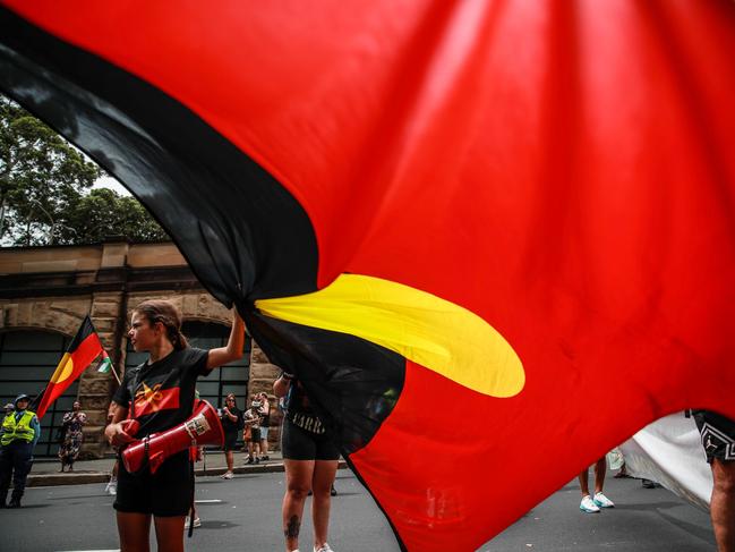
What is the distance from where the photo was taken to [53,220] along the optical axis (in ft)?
96.3

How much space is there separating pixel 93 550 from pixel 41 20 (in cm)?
571

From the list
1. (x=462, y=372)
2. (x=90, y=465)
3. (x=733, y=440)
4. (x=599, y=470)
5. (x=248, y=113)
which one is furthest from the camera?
(x=90, y=465)

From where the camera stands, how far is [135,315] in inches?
131

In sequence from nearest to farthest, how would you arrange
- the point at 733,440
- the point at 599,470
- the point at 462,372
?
the point at 462,372, the point at 733,440, the point at 599,470

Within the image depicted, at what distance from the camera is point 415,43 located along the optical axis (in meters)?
1.55

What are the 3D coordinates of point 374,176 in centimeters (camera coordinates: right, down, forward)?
(2, -26, 155)

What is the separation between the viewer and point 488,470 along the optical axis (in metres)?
1.70

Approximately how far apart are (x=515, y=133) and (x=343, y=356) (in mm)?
847

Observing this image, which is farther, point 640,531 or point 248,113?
point 640,531

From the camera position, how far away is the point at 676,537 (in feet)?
16.9

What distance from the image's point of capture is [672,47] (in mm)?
1532

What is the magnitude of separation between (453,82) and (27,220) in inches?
1229

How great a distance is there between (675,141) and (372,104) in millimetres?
791

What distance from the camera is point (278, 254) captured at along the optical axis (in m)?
1.71

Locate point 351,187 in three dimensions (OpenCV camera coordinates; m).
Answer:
(-0.04, -0.23, 1.55)

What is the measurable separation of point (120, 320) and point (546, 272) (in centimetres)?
1899

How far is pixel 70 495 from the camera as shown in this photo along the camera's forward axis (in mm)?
11016

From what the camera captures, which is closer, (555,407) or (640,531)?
(555,407)

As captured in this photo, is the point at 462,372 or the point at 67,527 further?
the point at 67,527

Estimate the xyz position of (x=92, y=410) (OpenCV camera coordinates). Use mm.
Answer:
(-8119, 3976, 17609)

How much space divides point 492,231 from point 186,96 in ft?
2.76

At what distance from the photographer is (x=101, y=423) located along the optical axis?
1759 centimetres
